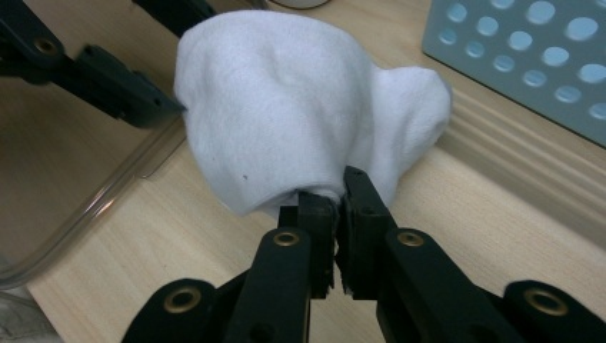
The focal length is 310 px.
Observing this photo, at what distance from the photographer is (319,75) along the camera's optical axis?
0.095 metres

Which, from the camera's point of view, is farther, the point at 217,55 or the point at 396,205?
the point at 396,205

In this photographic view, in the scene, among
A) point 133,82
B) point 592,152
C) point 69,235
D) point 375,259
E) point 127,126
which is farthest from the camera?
point 127,126

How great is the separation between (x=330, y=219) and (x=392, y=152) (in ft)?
0.174

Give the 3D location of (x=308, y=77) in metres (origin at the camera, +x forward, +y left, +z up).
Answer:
(0.094, -0.002, 0.028)

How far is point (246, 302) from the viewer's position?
5.2 centimetres

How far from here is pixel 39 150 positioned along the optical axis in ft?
0.645

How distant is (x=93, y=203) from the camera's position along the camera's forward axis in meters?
0.178

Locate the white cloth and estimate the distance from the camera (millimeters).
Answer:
[286, 107], 86 millimeters

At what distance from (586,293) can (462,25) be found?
13.1 centimetres

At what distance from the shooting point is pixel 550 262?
138 mm

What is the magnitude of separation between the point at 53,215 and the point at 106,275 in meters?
0.053

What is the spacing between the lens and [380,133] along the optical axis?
116mm

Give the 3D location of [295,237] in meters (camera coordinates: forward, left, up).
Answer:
(0.070, 0.002, -0.015)

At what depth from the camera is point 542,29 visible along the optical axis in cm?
12.3

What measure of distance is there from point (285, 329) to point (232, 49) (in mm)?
78

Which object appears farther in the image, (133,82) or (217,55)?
(133,82)

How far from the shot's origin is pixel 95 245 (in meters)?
0.170
